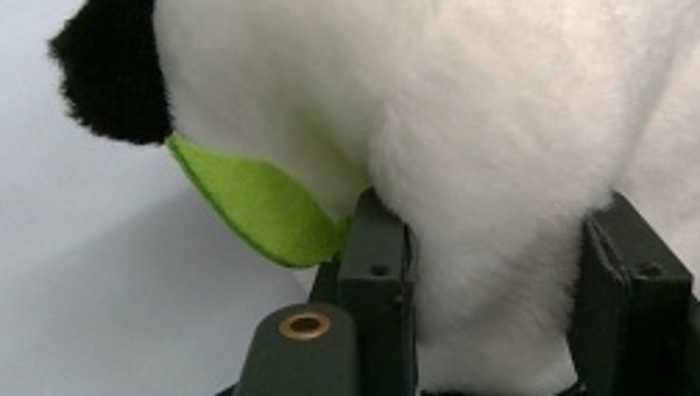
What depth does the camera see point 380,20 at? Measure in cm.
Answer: Roughly 10.0 centimetres from the viewpoint.
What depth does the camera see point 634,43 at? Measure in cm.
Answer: Roughly 9.7 centimetres from the viewpoint.
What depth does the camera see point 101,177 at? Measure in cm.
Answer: Roughly 17.9 centimetres from the viewpoint.
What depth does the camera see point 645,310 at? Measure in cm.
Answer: Roughly 6.9 centimetres from the viewpoint.
